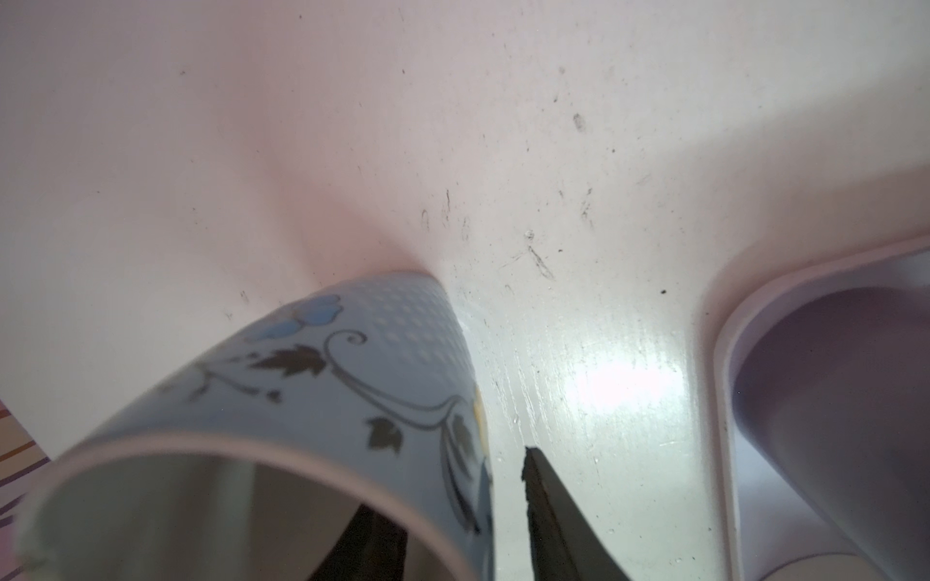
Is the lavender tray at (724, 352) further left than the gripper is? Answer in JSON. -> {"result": false}
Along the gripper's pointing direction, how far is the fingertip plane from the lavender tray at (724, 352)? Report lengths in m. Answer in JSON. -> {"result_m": 0.053}
